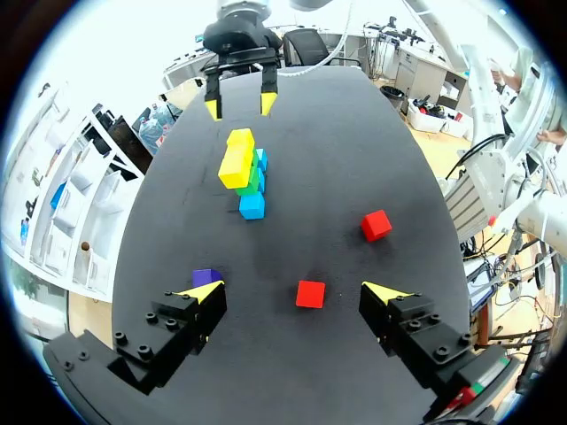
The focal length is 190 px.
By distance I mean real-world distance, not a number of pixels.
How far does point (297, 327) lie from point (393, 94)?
2163mm

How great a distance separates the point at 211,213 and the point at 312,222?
16.9 centimetres

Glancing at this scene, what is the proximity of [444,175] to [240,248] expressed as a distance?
166.9cm

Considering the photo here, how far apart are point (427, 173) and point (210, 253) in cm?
41.9

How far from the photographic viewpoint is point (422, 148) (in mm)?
1313

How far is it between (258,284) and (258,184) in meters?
0.144

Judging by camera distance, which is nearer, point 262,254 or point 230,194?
point 262,254

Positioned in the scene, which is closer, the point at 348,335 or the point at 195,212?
the point at 348,335

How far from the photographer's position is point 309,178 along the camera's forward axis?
1.013 ft

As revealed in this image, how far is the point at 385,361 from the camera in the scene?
0.166m

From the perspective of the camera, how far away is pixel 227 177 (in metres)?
0.219

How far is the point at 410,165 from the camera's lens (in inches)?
11.98

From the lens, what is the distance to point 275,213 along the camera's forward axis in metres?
0.285

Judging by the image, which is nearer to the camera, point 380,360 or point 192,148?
point 380,360

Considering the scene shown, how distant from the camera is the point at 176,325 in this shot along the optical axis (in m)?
0.052

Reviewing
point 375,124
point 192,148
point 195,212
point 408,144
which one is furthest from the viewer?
point 192,148

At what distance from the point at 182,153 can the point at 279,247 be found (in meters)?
0.350

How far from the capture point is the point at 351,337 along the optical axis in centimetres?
19.1

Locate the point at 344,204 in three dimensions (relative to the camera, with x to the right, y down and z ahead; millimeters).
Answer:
(80, -18, 279)

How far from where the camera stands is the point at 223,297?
10.2cm

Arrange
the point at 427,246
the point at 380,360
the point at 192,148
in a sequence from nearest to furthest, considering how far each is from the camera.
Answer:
the point at 380,360
the point at 427,246
the point at 192,148

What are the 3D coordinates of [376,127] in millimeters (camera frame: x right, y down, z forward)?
(194, -202, 360)

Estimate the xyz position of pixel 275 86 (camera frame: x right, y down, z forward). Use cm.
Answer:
(-2.3, -18.8, 22.1)
